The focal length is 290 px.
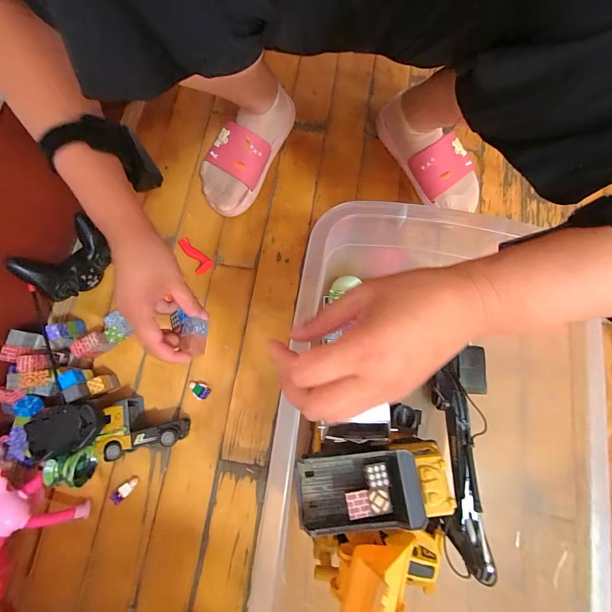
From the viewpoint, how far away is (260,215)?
51.7 centimetres

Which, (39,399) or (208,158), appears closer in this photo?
(39,399)

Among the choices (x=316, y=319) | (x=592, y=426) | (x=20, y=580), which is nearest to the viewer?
(x=316, y=319)

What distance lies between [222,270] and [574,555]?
2.124ft

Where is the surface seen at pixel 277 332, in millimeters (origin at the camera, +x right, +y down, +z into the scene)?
(-47, 42, 473)

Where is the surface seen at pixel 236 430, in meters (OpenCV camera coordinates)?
(-0.105, 0.188, 0.440)

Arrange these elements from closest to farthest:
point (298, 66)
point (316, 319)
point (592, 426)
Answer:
point (316, 319)
point (592, 426)
point (298, 66)

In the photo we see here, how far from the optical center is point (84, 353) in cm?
42.5

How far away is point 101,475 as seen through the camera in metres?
0.421

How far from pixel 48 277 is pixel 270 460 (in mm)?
409

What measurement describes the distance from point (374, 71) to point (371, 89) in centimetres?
5.2

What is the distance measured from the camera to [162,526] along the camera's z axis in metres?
0.412

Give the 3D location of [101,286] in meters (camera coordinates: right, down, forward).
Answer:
(-0.338, -0.032, 0.477)

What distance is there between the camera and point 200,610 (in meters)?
0.391

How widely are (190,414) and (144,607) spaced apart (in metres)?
0.244

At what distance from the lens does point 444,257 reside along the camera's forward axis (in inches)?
14.70

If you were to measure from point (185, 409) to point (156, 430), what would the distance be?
51 mm

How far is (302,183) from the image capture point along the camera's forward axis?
20.69 inches

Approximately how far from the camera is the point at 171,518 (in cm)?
41.3

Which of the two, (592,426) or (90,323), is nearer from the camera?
(592,426)

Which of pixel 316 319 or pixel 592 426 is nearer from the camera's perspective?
pixel 316 319

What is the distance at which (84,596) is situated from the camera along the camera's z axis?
393mm

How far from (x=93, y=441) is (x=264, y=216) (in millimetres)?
415
